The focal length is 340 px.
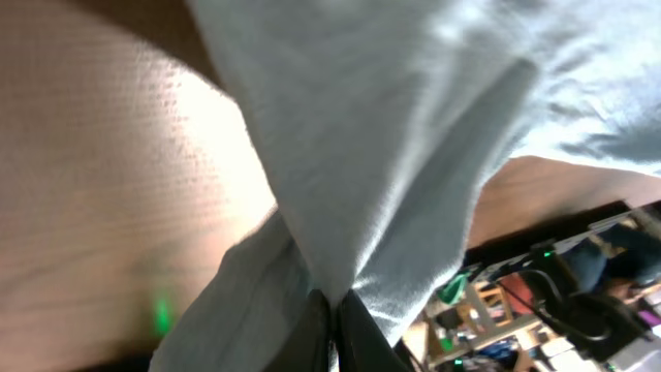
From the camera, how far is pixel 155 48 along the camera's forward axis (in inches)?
4.89

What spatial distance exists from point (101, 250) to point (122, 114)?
4.03 inches

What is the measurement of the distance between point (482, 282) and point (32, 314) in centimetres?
49.3

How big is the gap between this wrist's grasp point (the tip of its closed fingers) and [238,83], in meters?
0.107

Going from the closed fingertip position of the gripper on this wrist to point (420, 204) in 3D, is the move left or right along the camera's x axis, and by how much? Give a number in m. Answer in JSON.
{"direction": "right", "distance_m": 0.054}

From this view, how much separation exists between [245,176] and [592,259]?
51.7 centimetres

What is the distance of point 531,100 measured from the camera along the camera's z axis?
251 mm

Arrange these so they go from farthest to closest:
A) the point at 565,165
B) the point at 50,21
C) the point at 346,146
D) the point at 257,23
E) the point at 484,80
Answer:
the point at 565,165
the point at 484,80
the point at 346,146
the point at 257,23
the point at 50,21

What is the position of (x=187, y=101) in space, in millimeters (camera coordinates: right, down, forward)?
(-63, -37, 145)

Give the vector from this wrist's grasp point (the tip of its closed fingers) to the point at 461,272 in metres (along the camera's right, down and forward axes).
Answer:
(0.172, 0.081, 0.353)

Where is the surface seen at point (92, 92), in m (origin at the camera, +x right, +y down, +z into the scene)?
(-0.093, -0.036, 0.128)

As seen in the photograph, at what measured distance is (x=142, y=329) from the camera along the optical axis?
292mm

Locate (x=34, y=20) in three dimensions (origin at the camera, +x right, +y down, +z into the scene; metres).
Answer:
(-0.095, -0.053, 0.105)

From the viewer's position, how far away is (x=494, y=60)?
0.207m

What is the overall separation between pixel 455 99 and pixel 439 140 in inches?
1.07

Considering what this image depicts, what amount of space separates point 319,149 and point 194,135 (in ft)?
0.204

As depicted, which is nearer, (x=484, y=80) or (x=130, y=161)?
(x=130, y=161)

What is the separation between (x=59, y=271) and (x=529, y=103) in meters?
0.336

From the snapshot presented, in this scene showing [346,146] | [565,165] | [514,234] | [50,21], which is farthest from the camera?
[514,234]

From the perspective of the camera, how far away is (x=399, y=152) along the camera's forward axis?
19.9 cm

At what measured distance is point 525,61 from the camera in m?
0.218

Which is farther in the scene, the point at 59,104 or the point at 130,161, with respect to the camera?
the point at 130,161

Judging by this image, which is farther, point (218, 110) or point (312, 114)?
point (312, 114)

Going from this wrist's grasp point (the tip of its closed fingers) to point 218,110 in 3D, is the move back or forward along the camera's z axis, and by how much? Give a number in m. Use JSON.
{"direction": "forward", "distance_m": 0.058}

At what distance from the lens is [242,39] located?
13.9 cm

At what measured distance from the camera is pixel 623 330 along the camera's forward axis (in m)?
0.391

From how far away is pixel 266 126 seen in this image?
0.554ft
